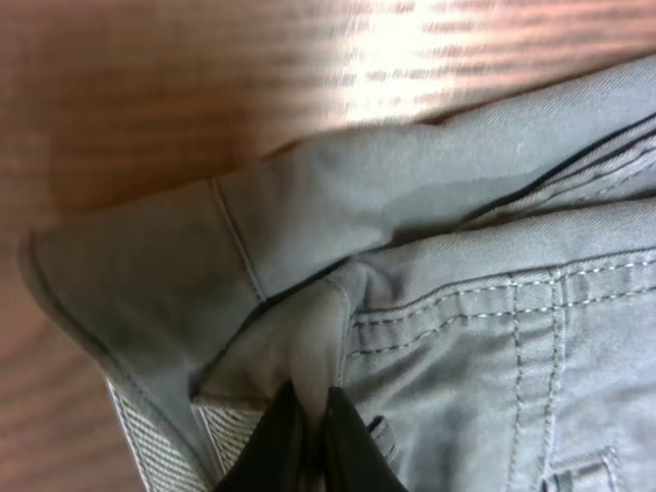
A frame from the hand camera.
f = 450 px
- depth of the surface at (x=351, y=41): 3.8 in.
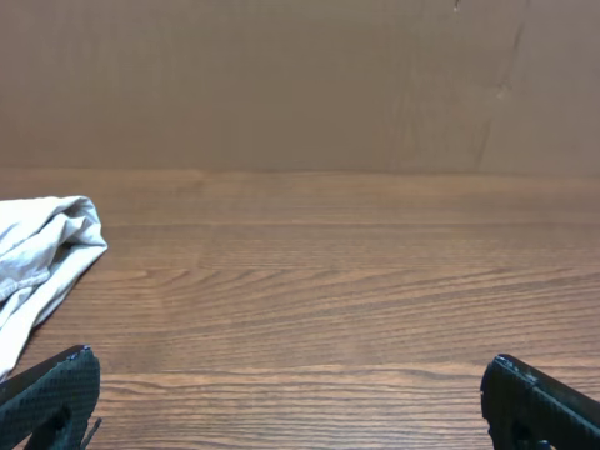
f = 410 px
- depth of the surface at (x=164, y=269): 15.4 in.
